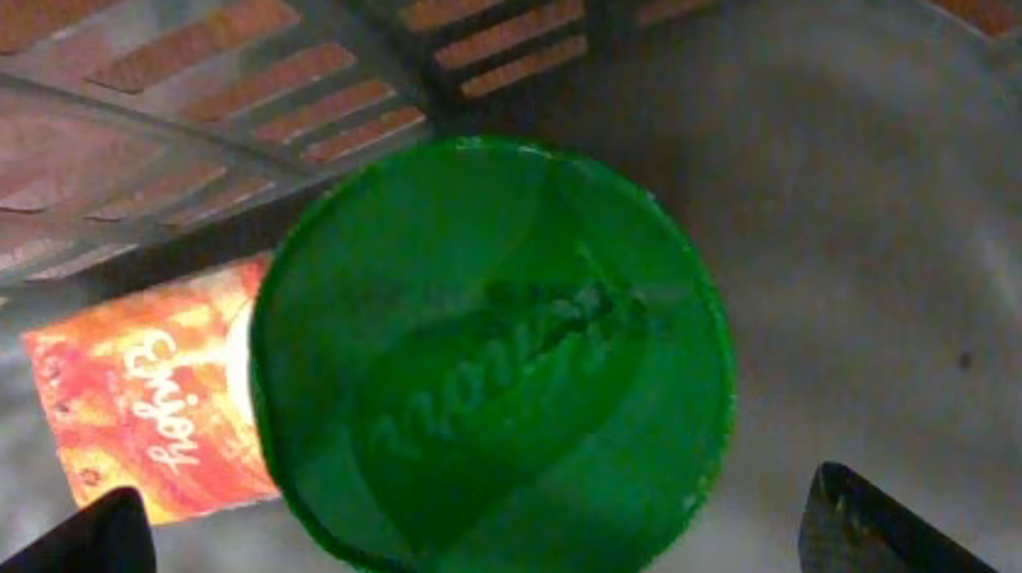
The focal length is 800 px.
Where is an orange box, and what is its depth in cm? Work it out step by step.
Pixel: (145, 359)
Opposite edges: (144, 292), (203, 514)
Span in pixels = sqrt((203 - 144)^2 + (514 - 292)^2) = 230 px
True span ≈ 5.1 cm
Distance = focal length * true span / span in pixels = 800 * 5.1 / 230 = 17.7 cm
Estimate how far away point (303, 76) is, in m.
0.125
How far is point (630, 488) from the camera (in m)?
0.102
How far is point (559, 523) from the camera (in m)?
0.104
